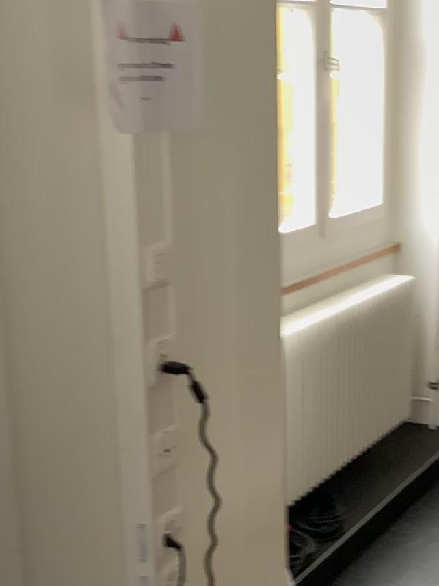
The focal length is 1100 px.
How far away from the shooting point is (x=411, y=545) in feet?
12.3

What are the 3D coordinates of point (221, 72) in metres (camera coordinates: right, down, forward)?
(0.01, -0.45, 2.31)

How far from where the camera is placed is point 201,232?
231 cm

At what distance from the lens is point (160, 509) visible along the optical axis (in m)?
2.24

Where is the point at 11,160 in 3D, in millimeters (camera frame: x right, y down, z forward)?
(-337, -213, 1830)

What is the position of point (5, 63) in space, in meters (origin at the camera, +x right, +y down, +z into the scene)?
(-0.34, -0.36, 1.80)

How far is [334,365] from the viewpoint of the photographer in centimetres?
389

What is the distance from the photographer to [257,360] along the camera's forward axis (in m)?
2.54

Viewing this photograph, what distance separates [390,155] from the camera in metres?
4.50

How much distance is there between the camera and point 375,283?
420 centimetres

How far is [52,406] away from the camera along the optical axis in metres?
1.93

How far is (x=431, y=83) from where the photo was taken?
438cm
